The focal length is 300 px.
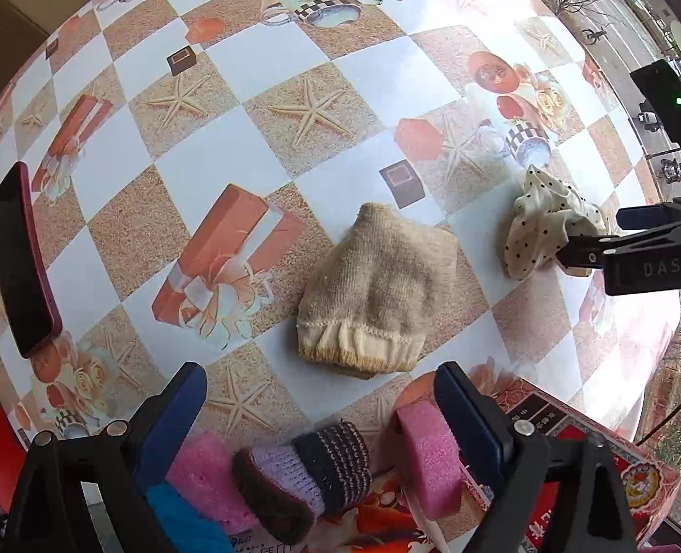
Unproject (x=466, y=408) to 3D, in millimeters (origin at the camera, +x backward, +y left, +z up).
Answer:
(-82, -40, -41)

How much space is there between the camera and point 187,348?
0.158 metres

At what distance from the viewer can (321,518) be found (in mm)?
148

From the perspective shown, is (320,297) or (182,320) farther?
(182,320)

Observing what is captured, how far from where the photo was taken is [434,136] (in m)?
0.167

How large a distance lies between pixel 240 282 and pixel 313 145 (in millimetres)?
89

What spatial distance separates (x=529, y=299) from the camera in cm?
17.8

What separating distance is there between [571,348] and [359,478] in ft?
0.634

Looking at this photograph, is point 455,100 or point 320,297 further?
point 455,100

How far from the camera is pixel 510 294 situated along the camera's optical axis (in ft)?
0.578

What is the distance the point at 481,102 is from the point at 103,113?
10.89 inches

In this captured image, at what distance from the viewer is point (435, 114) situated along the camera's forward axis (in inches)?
6.57

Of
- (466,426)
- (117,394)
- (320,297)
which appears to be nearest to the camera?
(466,426)

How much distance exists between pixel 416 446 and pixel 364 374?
0.048 m

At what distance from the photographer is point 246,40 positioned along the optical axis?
0.153 metres

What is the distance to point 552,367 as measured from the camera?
18.3 centimetres

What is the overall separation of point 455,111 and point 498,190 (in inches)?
2.34

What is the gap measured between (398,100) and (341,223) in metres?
0.091

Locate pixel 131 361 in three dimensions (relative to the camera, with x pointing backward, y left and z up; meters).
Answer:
(-0.154, 0.136, -0.055)

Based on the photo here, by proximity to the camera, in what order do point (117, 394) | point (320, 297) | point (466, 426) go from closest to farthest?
point (466, 426) → point (320, 297) → point (117, 394)

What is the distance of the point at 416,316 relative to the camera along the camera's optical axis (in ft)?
0.414

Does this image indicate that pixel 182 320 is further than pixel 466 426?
Yes

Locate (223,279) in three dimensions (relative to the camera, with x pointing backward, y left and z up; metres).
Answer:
(-0.159, 0.066, -0.001)
